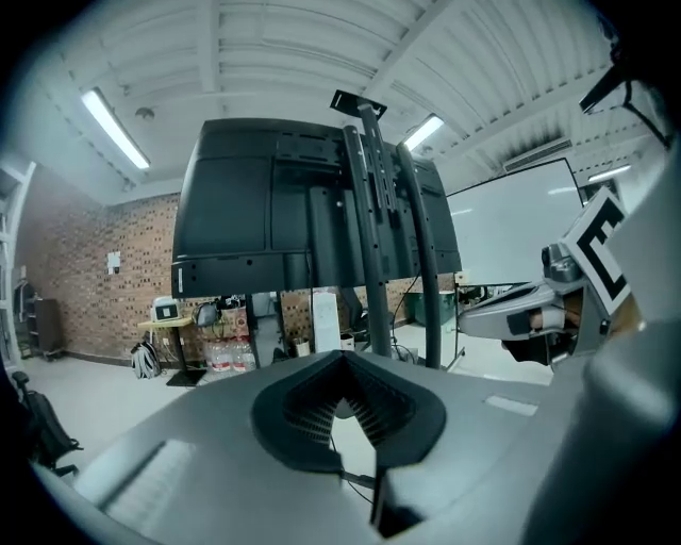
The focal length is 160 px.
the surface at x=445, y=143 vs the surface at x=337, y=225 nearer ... the surface at x=337, y=225
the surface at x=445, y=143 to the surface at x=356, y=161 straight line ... 2.73 m
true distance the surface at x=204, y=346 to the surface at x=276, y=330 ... 0.86 m
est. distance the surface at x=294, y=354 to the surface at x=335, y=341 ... 0.54 m
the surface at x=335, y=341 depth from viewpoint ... 1.93 m
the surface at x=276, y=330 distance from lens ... 1.71 m
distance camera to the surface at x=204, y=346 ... 1.39 m
